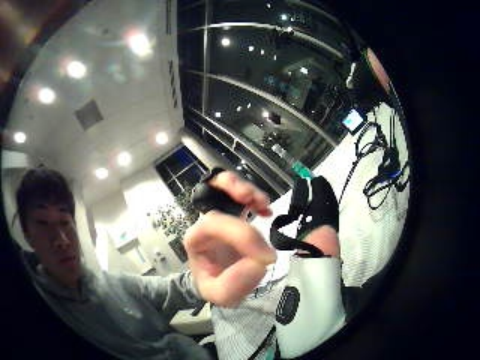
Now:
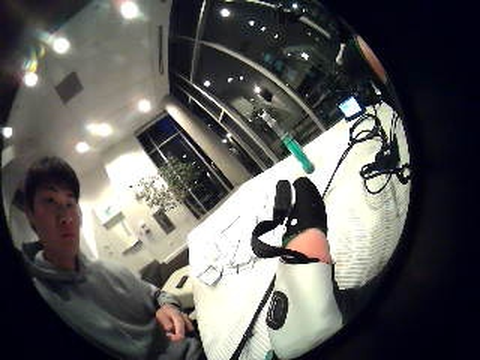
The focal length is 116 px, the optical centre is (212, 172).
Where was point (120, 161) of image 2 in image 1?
[139, 188]
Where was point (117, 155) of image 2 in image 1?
[136, 183]
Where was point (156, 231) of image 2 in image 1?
[171, 260]
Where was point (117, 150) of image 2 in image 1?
[136, 178]
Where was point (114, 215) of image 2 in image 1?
[129, 240]
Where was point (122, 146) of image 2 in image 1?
[141, 174]
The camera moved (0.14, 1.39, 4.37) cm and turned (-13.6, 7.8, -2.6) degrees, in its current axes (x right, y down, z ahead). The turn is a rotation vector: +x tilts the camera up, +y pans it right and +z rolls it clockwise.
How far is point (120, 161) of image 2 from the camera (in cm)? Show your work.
Same point in image 1: (139, 188)
Lens distortion: too large to triangulate
Depth by eye ≈ 327.2 cm
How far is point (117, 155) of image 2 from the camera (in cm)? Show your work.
Same point in image 1: (136, 183)
Lens distortion: too large to triangulate
Depth by eye ≈ 329.6 cm
